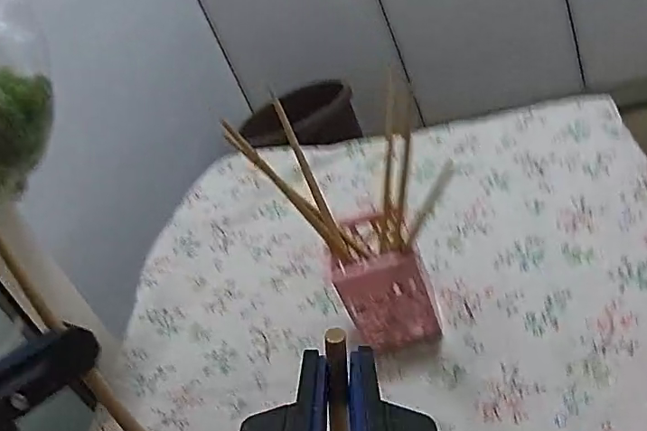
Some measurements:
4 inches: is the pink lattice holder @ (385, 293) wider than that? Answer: No
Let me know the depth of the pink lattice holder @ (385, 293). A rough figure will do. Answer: 0.45 meters
